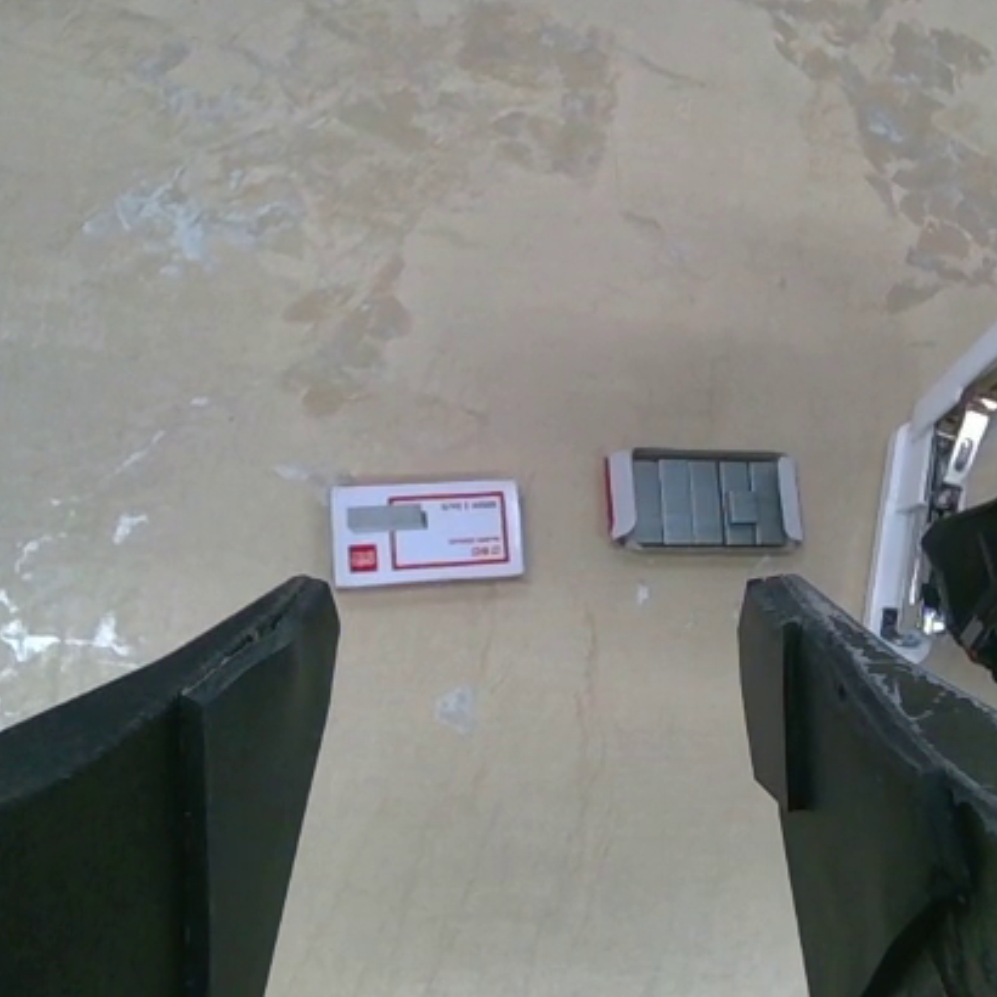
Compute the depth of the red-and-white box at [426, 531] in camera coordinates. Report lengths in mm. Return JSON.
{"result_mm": 381}
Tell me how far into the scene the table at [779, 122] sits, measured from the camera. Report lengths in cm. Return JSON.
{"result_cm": 49.7}
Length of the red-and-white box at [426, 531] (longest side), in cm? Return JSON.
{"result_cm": 6.9}
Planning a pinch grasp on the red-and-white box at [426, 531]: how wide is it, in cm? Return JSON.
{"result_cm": 3.6}
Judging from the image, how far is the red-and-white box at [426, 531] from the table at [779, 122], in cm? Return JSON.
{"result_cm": 26.1}
